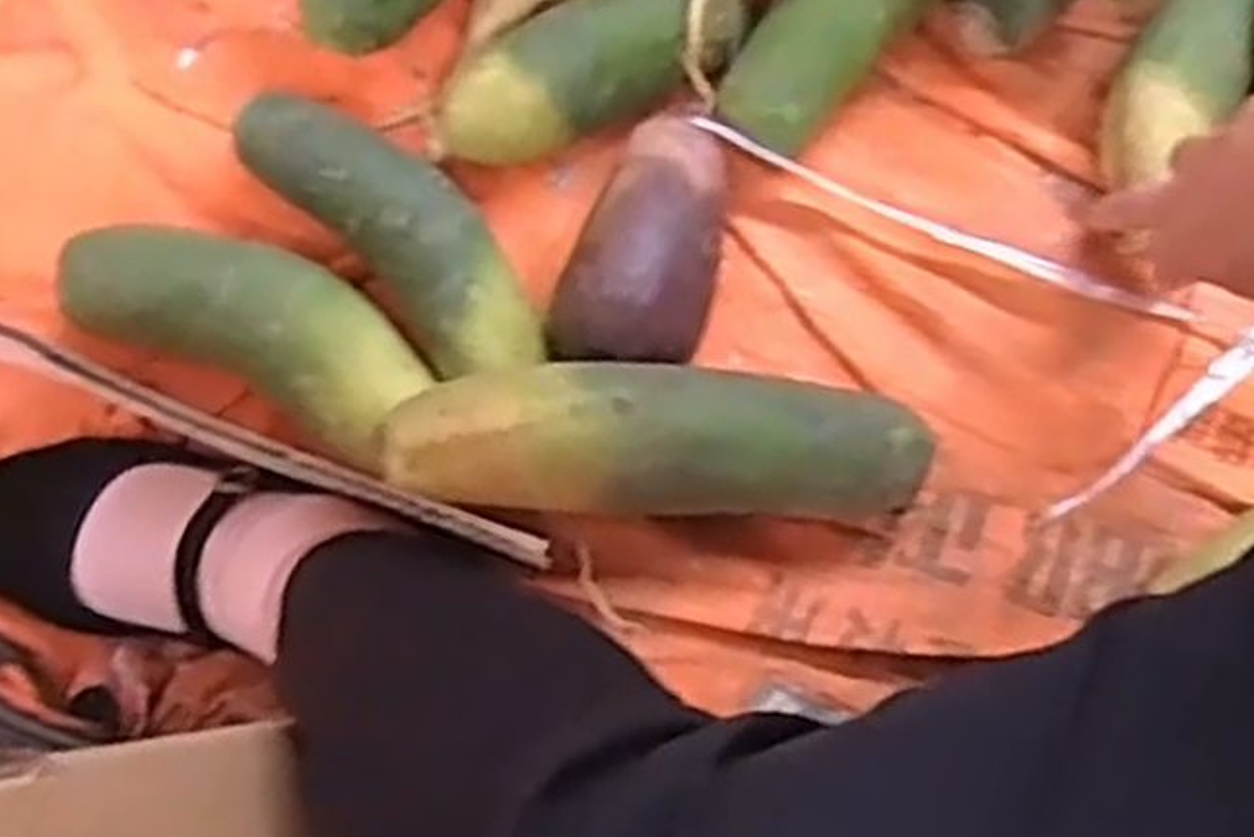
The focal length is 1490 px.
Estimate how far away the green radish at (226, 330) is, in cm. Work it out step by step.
Endpoints: (76, 239), (404, 403)
Real size ≈ 16.7 cm
Size in the image = √((404 − 76)² + (403 − 239)²) = 367 px
Depth = focal length × real size ÷ size in the image = 1490 × 16.7 ÷ 367 = 67.8 cm
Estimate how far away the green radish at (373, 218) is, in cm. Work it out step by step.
Endpoints: (269, 94), (520, 368)
Real size ≈ 17.1 cm
Size in the image = √((520 − 269)² + (368 − 94)²) = 372 px
Depth = focal length × real size ÷ size in the image = 1490 × 17.1 ÷ 372 = 68.5 cm
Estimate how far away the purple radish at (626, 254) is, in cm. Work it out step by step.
Endpoints: (692, 115), (610, 363)
Real size ≈ 12.0 cm
Size in the image = √((692 − 610)² + (363 − 115)²) = 261 px
Depth = focal length × real size ÷ size in the image = 1490 × 12.0 ÷ 261 = 68.5 cm
